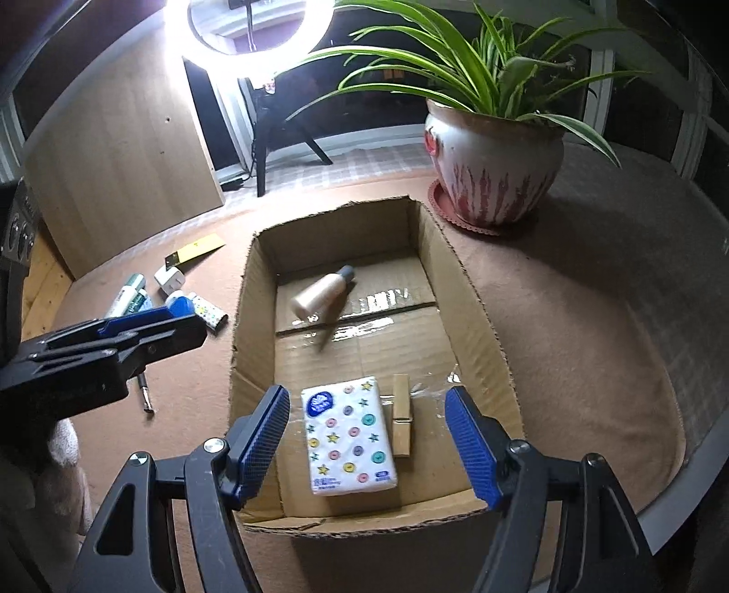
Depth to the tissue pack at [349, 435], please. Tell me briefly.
Depth: 16.7 centimeters.

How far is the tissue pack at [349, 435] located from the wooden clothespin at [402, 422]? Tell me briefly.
Just about 4.0 centimeters.

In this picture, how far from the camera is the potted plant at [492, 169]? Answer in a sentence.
The potted plant at [492, 169] sits about 22.0 centimeters away.

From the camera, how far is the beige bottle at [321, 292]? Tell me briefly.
Depth: 25.4 centimeters.

